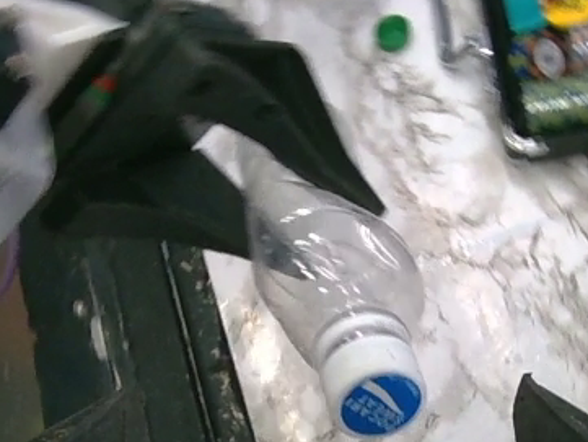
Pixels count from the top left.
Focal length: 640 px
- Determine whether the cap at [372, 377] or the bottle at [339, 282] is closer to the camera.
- The cap, I think.
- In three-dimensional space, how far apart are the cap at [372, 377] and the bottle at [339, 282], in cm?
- ~4.2 centimeters
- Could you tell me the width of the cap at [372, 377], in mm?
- About 29 millimeters, judging by the image.
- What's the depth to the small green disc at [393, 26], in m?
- 0.536 meters, roughly.
